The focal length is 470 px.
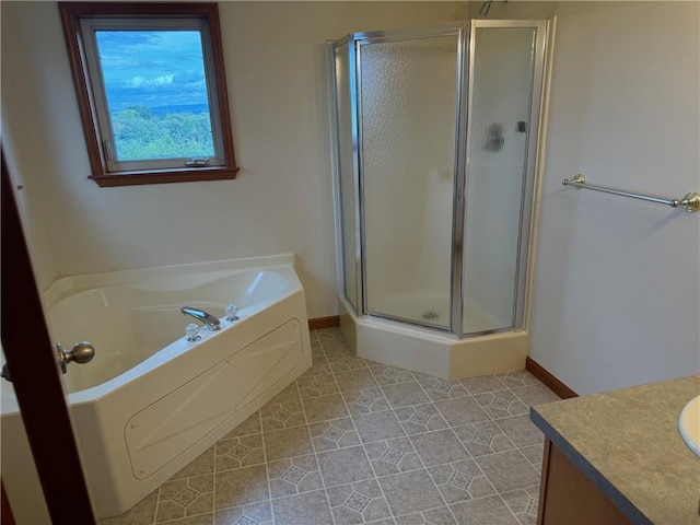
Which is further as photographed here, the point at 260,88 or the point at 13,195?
the point at 260,88

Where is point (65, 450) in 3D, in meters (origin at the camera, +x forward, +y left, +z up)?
(0.74, 0.45, -0.29)

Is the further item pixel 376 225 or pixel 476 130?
pixel 376 225

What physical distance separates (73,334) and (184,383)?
37.2 inches

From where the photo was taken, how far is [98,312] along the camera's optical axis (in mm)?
2668

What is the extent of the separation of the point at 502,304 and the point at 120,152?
2.33 meters

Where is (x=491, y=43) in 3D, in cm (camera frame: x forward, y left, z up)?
(221, -67, 103)

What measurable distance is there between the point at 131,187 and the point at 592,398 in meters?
2.54

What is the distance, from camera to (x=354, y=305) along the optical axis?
9.54 ft

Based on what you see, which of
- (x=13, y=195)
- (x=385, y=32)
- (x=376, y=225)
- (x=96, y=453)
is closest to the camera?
(x=13, y=195)

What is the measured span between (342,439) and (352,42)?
195 centimetres

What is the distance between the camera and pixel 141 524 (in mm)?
1729

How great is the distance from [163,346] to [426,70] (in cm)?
216

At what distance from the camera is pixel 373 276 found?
2.89m

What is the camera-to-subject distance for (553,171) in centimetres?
222

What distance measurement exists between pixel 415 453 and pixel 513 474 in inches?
15.8

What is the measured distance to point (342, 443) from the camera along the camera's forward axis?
2109 mm

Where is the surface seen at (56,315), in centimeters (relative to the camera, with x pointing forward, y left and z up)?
(245, 153, -28)

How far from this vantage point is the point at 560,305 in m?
2.30

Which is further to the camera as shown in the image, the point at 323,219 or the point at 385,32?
the point at 323,219

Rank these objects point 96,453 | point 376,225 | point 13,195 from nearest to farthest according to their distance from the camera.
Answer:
point 13,195 → point 96,453 → point 376,225

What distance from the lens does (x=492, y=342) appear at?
255cm

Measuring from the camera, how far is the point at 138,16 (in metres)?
2.46
